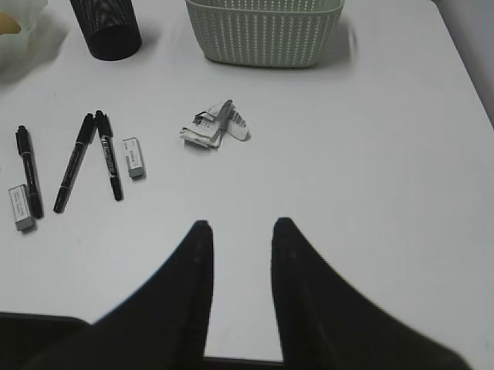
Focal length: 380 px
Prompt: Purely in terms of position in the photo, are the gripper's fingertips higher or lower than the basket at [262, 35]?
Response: lower

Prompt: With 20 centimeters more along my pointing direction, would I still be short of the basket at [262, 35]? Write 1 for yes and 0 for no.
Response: 1

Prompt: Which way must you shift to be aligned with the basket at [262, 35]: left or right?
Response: right

